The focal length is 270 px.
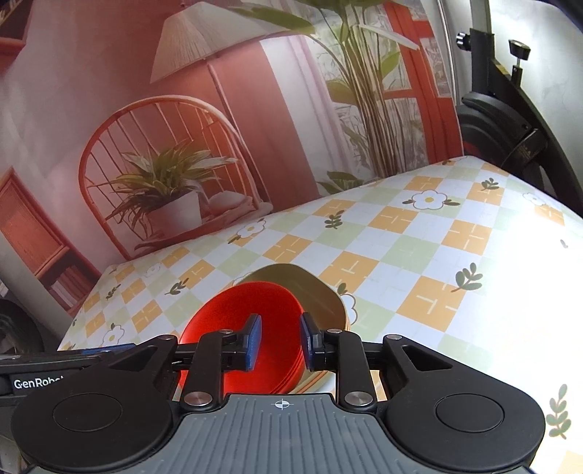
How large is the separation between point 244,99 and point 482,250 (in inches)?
19.28

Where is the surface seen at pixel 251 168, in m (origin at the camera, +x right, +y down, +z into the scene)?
(-0.088, -0.154, 0.591)

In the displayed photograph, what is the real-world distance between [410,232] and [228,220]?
43.9cm

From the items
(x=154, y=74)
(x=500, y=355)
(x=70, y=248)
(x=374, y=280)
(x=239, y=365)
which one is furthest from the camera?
(x=70, y=248)

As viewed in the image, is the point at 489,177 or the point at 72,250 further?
the point at 72,250

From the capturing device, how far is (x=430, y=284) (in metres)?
0.261

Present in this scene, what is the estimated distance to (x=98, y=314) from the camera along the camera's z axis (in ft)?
1.472

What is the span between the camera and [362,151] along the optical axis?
1.927 feet

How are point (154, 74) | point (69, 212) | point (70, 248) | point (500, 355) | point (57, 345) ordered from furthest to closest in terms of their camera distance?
1. point (57, 345)
2. point (70, 248)
3. point (69, 212)
4. point (154, 74)
5. point (500, 355)

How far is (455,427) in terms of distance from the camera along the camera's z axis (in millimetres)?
39

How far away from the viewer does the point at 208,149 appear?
547mm

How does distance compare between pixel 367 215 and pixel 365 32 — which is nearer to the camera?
pixel 367 215

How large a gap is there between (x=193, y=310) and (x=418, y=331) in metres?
0.295

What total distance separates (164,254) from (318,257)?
0.363 meters

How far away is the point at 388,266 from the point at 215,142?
0.429 metres

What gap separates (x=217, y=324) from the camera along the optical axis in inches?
7.67

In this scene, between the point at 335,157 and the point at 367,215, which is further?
the point at 335,157

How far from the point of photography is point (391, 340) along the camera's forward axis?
87 mm

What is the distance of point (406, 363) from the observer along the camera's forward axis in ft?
0.224

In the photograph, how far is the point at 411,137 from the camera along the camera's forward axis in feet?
1.851

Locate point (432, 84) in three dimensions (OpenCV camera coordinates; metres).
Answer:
(0.327, -0.355, 0.498)

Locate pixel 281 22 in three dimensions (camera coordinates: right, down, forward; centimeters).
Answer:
(-1.3, -42.7, 41.7)

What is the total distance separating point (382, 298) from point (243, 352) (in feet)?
0.719
